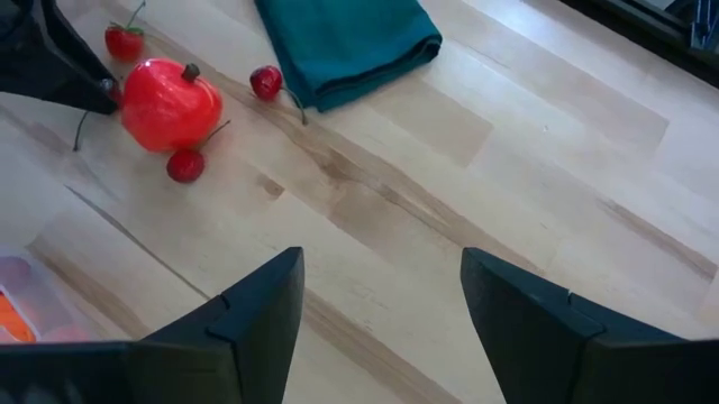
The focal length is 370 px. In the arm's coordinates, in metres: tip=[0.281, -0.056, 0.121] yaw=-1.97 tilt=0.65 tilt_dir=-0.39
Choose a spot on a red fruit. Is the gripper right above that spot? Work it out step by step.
Red fruit: pixel (169, 103)
Going straight down, the gripper lands at: (375, 290)
Error right in the image ≈ -0.125 m
Error up in the image ≈ 0.105 m
Image right, in the arm's axes = (cos(yaw), sin(yaw)) = (cos(-1.97), sin(-1.97)) = (-0.389, -0.921)
Image up, in the arm's axes = (-sin(yaw), cos(yaw)) = (0.921, -0.389)
Move = error right * image right + error up * image up = -0.125 * (-0.389, -0.921) + 0.105 * (0.921, -0.389) = (0.145, 0.074) m
New position = tip + move = (0.281, -0.056) + (0.145, 0.074) = (0.426, 0.018) m
Distance to move = sqrt(0.145^2 + 0.074^2) = 0.163 m
Lined up (within 0.02 m)? 0.163 >= 0.02, so no
